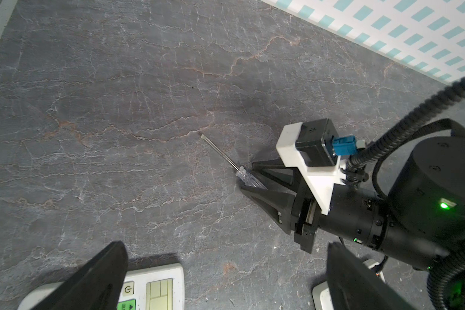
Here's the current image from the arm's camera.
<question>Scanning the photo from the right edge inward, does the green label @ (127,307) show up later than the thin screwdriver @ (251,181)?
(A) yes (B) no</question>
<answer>(A) yes</answer>
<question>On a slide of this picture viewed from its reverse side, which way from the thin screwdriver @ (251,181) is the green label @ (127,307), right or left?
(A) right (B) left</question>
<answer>(A) right</answer>
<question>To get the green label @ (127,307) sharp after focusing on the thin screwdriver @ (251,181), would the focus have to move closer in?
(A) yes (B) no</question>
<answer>(A) yes</answer>
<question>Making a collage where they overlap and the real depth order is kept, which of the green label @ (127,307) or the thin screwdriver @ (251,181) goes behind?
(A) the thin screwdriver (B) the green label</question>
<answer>(A) the thin screwdriver</answer>
